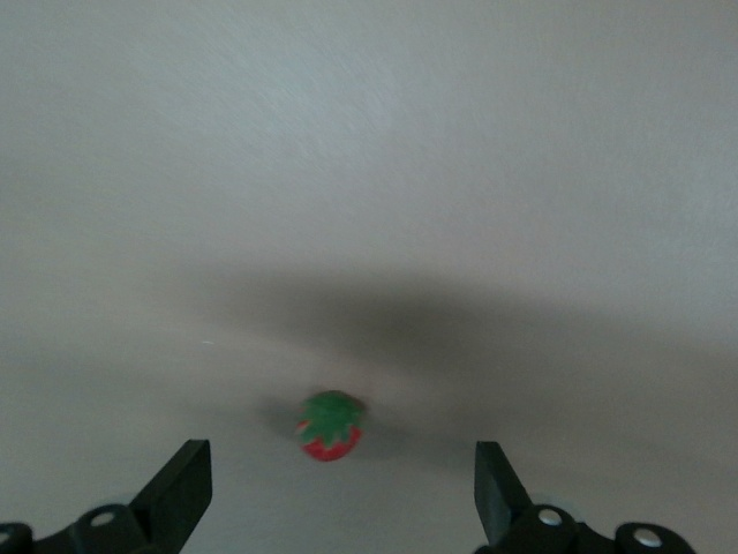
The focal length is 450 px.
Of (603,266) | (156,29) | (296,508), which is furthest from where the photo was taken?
(296,508)

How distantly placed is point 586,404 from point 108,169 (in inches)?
10.09

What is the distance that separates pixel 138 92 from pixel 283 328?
0.405 ft

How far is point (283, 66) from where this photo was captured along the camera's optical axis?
19.5cm

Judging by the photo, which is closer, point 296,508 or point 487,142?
point 487,142

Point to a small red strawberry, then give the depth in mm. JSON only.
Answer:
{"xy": [330, 425], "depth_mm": 202}

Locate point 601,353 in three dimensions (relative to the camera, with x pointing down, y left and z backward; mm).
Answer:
(36, -114, -221)

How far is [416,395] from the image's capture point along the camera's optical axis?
223 mm

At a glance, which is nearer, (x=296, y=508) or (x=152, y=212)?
(x=152, y=212)

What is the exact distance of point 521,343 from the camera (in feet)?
0.720

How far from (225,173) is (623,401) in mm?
225

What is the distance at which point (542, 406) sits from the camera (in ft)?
0.741

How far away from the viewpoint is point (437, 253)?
0.211 meters

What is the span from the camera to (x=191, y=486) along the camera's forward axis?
13.5 cm

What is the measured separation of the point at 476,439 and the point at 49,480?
221 mm

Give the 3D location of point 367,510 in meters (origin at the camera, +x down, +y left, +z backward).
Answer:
(0.121, 0.003, -0.235)

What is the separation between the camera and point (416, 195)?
206 mm

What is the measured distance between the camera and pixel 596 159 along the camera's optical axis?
8.05 inches
